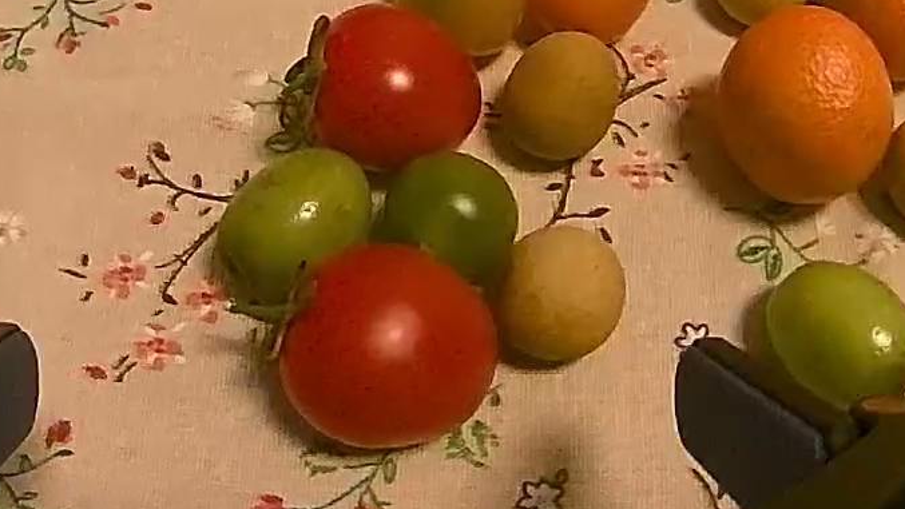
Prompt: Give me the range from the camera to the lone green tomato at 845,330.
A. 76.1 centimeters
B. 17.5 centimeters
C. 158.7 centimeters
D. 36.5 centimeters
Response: B

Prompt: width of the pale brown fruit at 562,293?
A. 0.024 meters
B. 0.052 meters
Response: A

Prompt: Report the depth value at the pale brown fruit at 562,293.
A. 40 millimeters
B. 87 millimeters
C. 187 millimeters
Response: C

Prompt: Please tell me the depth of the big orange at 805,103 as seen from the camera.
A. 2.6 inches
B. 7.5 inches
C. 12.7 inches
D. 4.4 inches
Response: B

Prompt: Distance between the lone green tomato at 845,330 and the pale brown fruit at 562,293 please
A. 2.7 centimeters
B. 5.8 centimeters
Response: B

